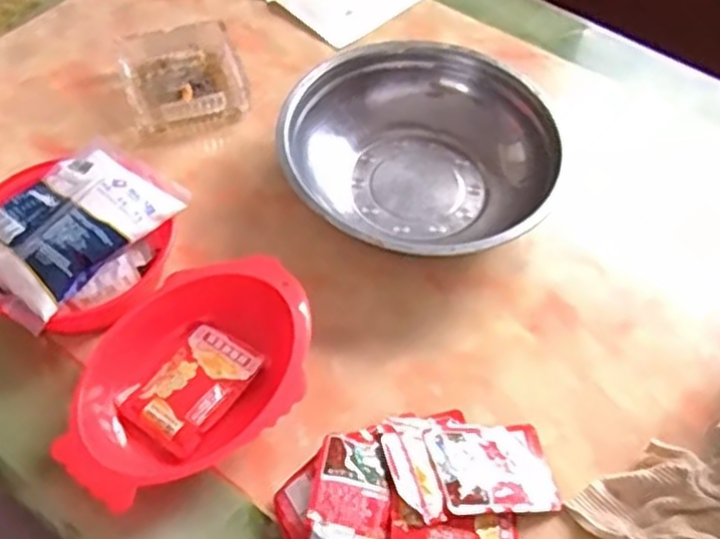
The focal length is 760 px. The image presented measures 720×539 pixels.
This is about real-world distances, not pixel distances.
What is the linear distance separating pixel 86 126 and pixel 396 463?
0.479m

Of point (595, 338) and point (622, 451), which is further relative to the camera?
point (595, 338)

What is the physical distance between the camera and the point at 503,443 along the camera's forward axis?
1.915 ft

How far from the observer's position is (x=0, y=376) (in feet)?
1.988

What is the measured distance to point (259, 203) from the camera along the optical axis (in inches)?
28.68

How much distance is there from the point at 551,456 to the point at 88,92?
58.7cm

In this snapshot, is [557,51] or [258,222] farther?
[557,51]

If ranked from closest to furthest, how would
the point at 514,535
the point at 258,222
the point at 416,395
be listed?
the point at 514,535, the point at 416,395, the point at 258,222

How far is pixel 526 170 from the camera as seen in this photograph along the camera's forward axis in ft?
2.325

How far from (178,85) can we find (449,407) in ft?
1.479

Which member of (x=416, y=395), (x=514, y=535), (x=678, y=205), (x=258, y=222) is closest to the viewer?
(x=514, y=535)

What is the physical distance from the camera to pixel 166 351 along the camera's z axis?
612 millimetres

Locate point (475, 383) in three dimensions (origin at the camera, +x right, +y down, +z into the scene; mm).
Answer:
(95, 93, 624)

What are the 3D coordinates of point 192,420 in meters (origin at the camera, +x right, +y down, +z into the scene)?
(-0.127, 0.114, 0.579)

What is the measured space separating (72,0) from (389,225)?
48.9 centimetres

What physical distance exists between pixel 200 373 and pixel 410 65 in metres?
0.359

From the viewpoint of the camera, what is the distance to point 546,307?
2.205 ft

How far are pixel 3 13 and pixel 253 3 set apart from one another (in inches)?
11.23

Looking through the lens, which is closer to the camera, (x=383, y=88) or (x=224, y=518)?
(x=224, y=518)

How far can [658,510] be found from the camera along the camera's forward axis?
1.759 feet

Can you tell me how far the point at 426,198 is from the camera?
0.741m

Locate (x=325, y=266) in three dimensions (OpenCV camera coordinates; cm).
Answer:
(-3.1, -0.2, 69.1)

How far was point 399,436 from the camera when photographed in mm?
562
